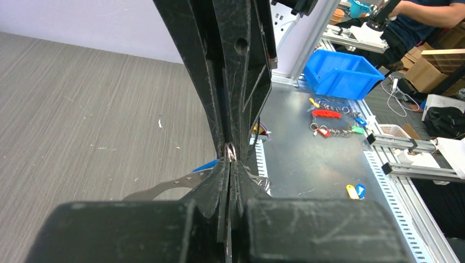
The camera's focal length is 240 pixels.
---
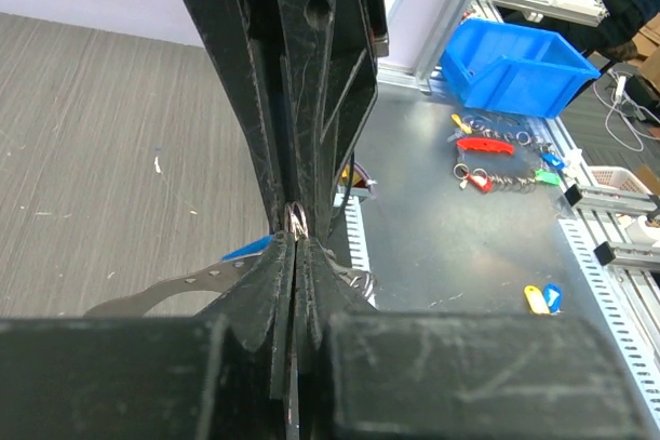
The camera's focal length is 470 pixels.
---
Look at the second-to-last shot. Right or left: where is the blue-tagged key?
right

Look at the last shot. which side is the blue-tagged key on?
right

